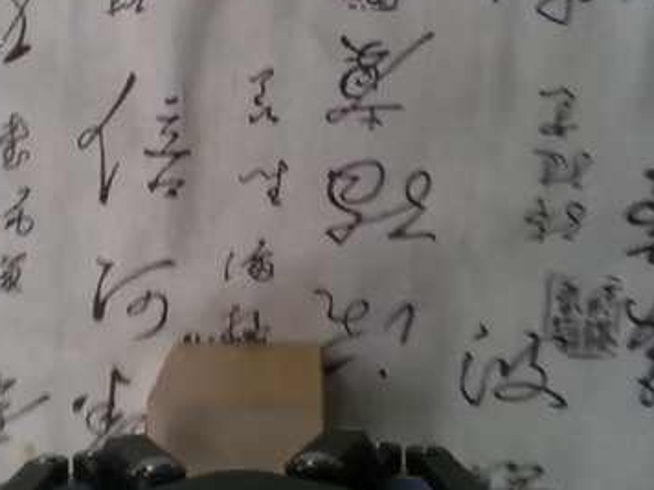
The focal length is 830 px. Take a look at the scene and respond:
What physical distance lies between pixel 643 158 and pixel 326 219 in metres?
0.12

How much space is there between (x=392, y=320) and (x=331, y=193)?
0.05 meters

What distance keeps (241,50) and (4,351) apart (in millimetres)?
143

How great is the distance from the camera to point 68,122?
0.29 meters

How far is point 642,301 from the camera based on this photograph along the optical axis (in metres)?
0.33

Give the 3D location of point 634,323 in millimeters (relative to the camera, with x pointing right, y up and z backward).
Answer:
(115, -29, -327)

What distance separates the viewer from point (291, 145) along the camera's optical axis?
11.83 inches

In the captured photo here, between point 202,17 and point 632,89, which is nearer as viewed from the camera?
point 202,17

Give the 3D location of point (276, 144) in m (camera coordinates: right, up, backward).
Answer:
(-0.018, 0.037, -0.300)

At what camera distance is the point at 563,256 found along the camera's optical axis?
0.32 metres

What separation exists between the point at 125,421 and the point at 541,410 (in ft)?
0.52

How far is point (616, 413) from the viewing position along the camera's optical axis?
0.33 m

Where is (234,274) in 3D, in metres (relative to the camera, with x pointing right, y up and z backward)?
(-0.035, -0.011, -0.308)

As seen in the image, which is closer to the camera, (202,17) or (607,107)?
(202,17)

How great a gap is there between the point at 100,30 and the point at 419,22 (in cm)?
11.3

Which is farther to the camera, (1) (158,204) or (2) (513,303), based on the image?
(2) (513,303)

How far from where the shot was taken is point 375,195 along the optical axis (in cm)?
30.7

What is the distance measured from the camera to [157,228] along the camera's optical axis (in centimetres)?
30.1

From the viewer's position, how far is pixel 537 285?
32.1 centimetres

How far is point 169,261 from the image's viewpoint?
0.30m

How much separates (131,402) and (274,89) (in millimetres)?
130
